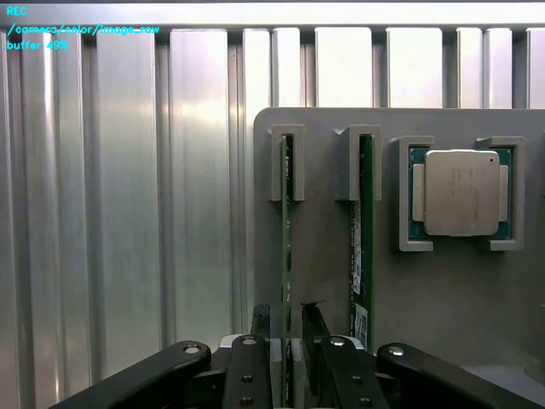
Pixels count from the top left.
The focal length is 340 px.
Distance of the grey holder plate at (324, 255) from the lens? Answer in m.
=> 0.179 meters
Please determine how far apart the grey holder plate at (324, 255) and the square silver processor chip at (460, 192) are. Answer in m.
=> 0.075 meters
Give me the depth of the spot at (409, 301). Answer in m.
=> 0.181 meters
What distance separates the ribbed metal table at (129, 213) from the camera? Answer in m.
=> 0.183 meters
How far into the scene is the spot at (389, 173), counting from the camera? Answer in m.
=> 0.177 meters
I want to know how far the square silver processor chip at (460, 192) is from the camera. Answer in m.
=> 0.166 meters
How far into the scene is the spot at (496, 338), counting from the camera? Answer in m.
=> 0.183 meters
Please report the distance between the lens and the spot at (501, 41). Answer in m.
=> 0.187 meters
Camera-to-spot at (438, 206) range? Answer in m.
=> 0.166 meters
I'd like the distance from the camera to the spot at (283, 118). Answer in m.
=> 0.179 meters
